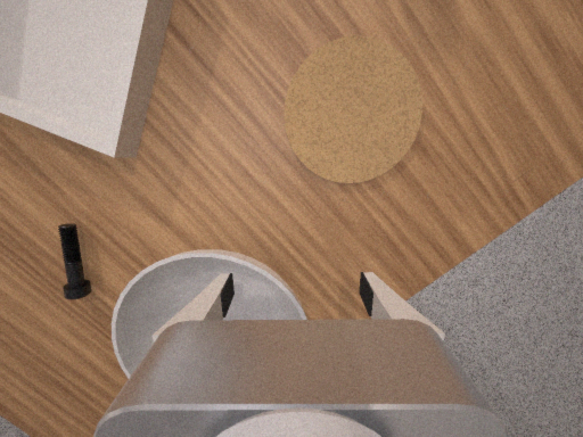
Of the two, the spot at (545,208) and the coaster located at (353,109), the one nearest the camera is the coaster located at (353,109).
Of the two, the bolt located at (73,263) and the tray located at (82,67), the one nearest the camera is the tray.
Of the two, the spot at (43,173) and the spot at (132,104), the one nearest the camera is the spot at (132,104).
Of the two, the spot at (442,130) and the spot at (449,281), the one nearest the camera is the spot at (442,130).
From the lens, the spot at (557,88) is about 180 mm away.
